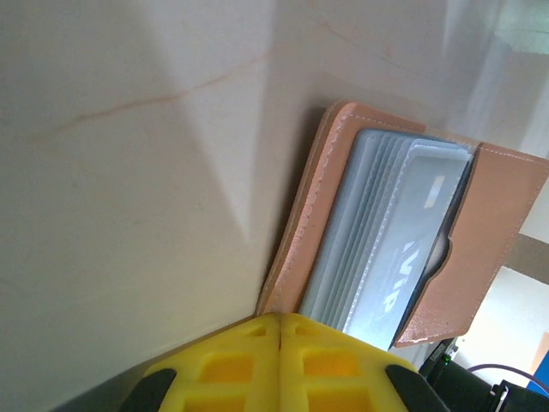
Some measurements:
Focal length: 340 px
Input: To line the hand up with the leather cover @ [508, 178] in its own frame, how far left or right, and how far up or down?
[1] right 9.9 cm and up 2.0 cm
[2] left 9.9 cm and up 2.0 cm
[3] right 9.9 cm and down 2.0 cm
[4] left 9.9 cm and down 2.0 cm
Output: 1
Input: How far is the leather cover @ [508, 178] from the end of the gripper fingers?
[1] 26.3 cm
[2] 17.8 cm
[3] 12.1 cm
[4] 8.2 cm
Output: 3
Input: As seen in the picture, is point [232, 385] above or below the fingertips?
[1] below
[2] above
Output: 1
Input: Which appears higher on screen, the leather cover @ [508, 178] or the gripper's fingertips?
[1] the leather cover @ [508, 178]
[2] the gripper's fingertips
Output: 1
